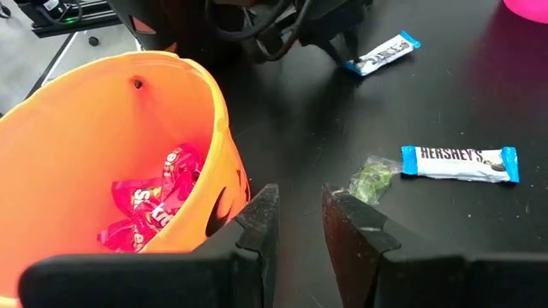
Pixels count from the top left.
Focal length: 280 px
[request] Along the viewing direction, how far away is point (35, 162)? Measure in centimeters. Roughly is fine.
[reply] 21 cm
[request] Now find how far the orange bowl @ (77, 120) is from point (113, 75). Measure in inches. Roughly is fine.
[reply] 2 in
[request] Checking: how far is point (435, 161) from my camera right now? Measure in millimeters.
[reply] 254 mm
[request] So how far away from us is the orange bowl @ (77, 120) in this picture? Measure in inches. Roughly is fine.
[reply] 9 in
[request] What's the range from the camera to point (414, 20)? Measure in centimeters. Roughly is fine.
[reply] 38 cm
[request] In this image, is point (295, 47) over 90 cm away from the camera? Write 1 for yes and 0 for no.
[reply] 0
